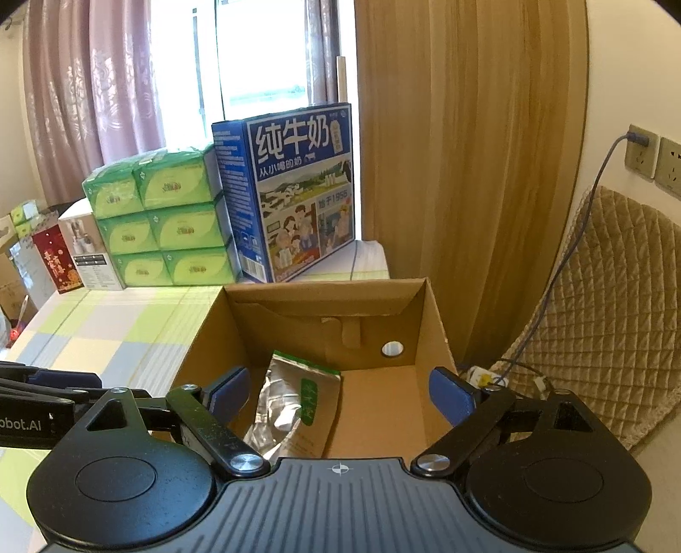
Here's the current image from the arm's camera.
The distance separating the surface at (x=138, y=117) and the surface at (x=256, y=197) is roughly 1290 millimetres.
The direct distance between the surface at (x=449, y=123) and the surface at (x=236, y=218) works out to 416 millimetres.
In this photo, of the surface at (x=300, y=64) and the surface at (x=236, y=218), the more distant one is the surface at (x=300, y=64).
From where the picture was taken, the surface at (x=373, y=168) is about 558 millimetres away.
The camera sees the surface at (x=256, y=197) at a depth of 429 millimetres.
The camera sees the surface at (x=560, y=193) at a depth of 575 millimetres.
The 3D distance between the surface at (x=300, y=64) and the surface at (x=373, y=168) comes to 1104 millimetres.
